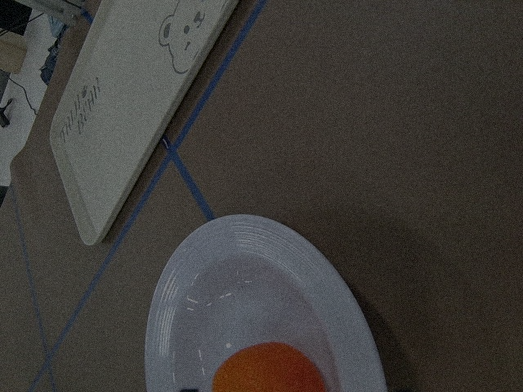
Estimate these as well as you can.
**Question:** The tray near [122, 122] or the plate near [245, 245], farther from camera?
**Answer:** The tray is further.

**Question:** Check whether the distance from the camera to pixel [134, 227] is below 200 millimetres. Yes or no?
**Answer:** no

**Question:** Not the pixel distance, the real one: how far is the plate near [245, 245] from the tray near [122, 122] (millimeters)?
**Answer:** About 286 millimetres.

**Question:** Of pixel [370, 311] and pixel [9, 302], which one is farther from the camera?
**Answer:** That's pixel [9, 302].

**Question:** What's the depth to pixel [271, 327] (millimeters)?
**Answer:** Somewhere near 274 millimetres.

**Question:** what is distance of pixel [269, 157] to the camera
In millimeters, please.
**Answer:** It's 306 millimetres away.

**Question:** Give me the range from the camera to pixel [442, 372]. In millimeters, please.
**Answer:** Its depth is about 207 millimetres.

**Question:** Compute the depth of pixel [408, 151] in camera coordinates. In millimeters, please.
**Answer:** Roughly 232 millimetres.

